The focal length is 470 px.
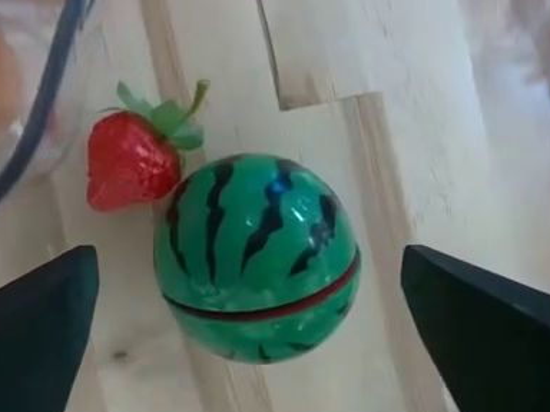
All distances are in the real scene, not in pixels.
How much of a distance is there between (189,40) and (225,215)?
0.08m

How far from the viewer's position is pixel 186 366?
17.3 cm

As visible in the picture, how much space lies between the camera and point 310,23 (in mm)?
183

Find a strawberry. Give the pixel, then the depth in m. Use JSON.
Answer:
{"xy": [128, 158], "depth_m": 0.138}

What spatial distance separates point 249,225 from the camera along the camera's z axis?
12.2 cm

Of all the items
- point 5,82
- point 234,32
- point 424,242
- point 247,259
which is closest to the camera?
point 247,259

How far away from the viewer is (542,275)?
0.22 metres

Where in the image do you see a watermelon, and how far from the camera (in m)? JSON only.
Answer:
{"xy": [255, 255], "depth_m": 0.121}

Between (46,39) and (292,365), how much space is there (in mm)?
152

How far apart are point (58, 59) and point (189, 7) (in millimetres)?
52

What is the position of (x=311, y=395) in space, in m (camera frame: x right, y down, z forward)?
(0.014, 0.074, 0.189)

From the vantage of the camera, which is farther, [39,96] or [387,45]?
[387,45]

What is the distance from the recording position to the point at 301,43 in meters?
0.18

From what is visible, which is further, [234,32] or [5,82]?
[234,32]

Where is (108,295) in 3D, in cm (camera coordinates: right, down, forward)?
(-6.0, 3.2, 16.3)

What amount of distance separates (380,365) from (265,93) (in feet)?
0.39

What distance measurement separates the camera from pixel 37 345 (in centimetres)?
7.2

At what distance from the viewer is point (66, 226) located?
158 mm

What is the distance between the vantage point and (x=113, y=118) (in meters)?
0.14
